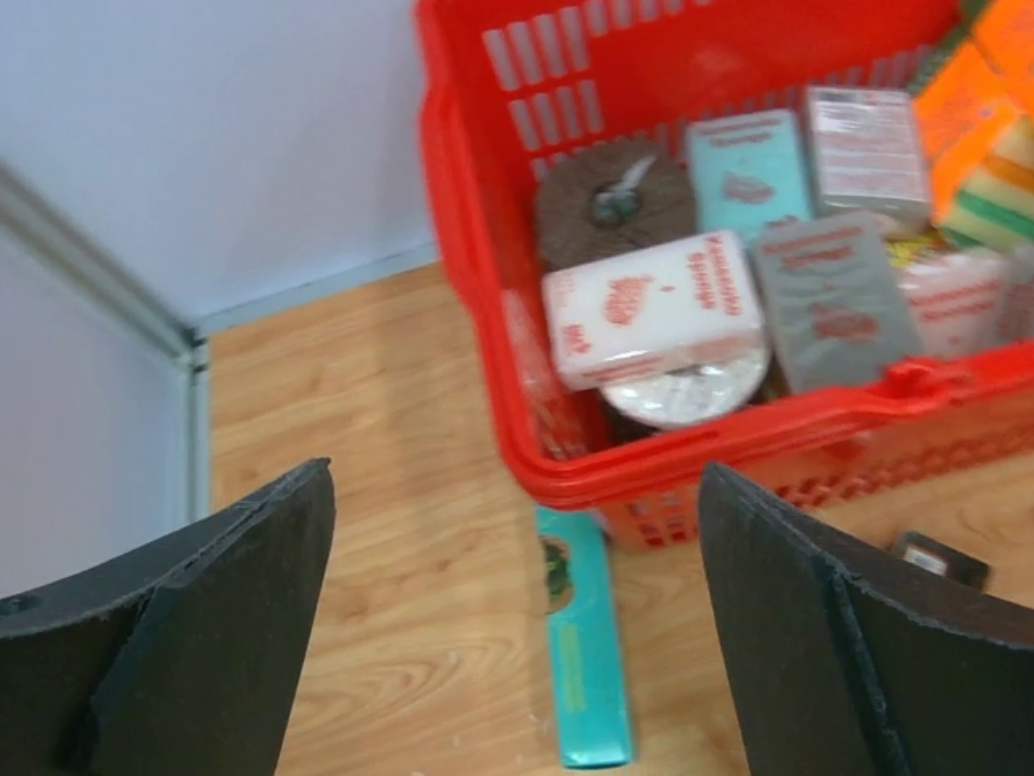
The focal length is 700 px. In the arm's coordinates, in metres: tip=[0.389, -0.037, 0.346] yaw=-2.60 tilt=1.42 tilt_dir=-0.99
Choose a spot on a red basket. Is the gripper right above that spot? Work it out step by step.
Red basket: at (561, 76)
Where the gripper would land: (629, 679)
Error right in the picture ≈ -0.006 m
Error up in the picture ≈ 0.341 m
Picture right, in the arm's axes = (cos(yaw), sin(yaw)) = (cos(-2.60), sin(-2.60)) = (-0.857, -0.516)
Picture up, in the arm's axes = (-sin(yaw), cos(yaw)) = (0.516, -0.857)
Move = error right · picture right + error up · picture up = -0.006 · (-0.857, -0.516) + 0.341 · (0.516, -0.857) = (0.181, -0.289) m
Goal = tip + move = (0.389, -0.037) + (0.181, -0.289) = (0.570, -0.326) m
Distance to move = √(0.181² + (-0.289)²) = 0.341 m
Lined up (within 0.02 m)? 0.341 ≥ 0.02, so no
